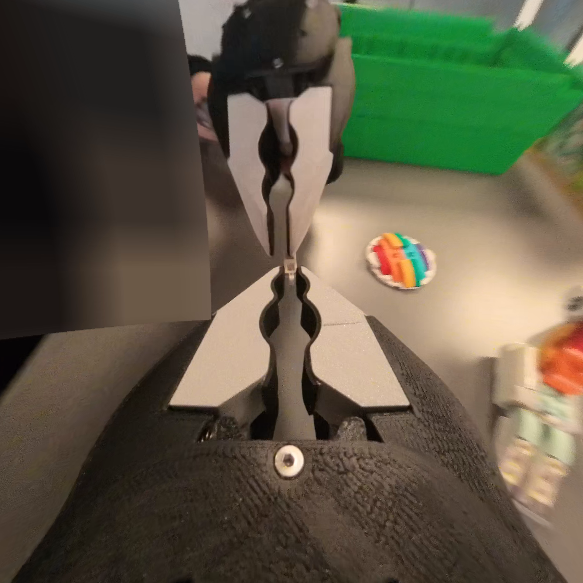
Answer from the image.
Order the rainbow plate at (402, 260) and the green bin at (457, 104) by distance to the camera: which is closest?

rainbow plate

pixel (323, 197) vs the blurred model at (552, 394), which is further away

pixel (323, 197)

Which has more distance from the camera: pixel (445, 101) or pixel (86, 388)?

pixel (445, 101)

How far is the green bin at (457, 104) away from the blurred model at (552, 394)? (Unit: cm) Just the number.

28.1

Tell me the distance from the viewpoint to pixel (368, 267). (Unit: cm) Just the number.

23.0

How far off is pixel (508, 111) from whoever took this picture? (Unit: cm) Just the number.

25.7

